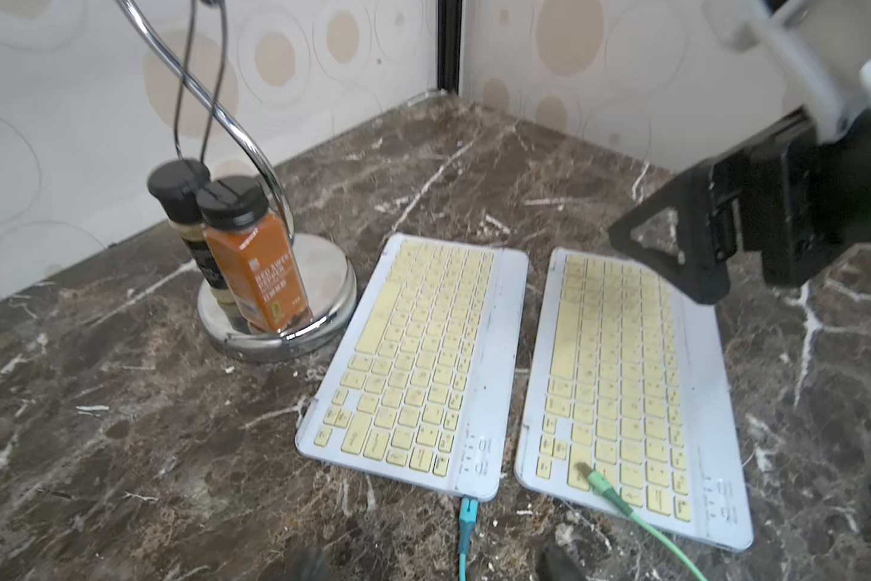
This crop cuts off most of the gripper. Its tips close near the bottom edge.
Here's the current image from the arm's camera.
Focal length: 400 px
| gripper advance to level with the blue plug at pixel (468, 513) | 0.122m |
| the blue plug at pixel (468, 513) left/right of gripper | right |
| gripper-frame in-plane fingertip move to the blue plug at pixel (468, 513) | right by 0.024m, then down by 0.123m |
